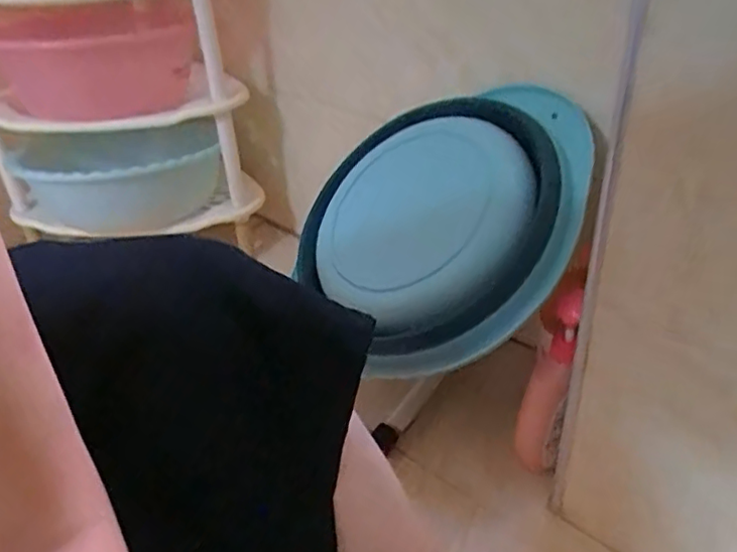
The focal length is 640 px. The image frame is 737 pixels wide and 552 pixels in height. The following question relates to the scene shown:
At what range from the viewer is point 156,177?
1.13m

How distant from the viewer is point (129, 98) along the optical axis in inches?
44.47

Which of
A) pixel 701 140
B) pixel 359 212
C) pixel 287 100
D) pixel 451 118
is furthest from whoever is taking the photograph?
pixel 287 100

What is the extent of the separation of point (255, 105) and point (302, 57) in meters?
0.13

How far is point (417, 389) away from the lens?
3.524 feet

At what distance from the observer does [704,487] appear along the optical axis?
54.2 centimetres

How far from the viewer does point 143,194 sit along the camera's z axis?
1149mm

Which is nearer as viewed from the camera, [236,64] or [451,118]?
[451,118]

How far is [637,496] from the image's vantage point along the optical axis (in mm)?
596

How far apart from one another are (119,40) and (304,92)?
0.38 meters

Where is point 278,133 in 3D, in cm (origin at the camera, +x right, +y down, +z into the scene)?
(-15.5, -24.6, 110.1)

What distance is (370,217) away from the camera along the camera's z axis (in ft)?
2.73

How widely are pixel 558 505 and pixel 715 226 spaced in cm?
40.5

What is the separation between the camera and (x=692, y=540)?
0.57m

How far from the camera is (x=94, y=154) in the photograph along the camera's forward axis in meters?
1.12

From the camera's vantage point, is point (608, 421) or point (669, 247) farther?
point (608, 421)

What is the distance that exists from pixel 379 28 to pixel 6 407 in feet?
2.45

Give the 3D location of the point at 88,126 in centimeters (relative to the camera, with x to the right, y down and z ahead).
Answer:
(-49.8, -26.6, 113.4)

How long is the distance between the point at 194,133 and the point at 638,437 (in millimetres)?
814

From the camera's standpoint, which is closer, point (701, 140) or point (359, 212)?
point (701, 140)

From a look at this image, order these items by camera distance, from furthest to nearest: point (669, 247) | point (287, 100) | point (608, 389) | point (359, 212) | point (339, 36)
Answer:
point (287, 100) > point (339, 36) > point (359, 212) > point (608, 389) > point (669, 247)

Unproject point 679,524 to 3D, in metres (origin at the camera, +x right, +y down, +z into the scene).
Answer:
(0.280, 0.224, 0.575)

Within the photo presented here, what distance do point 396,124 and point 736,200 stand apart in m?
0.51
